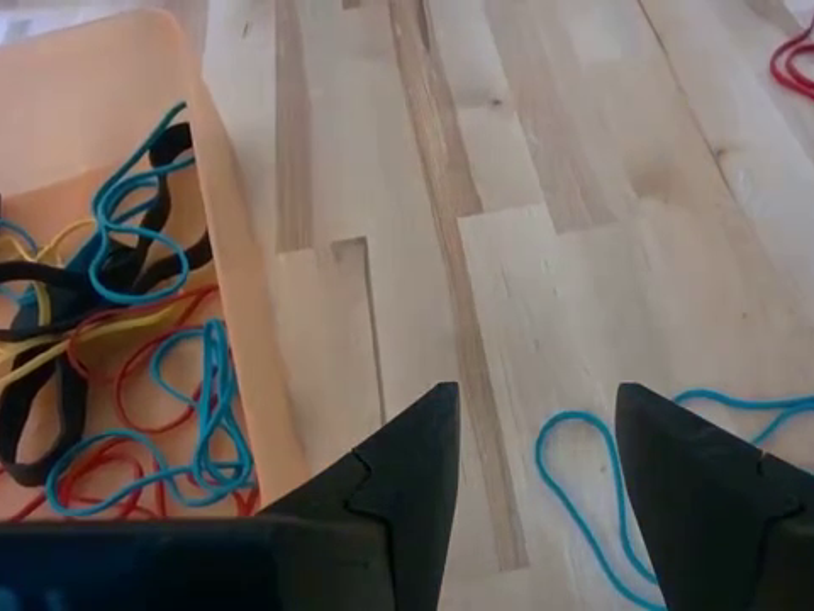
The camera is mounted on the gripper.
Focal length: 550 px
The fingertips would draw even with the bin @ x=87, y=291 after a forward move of 11.8 centimeters.
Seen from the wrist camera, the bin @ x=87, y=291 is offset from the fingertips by 17.8 centimeters to the left.
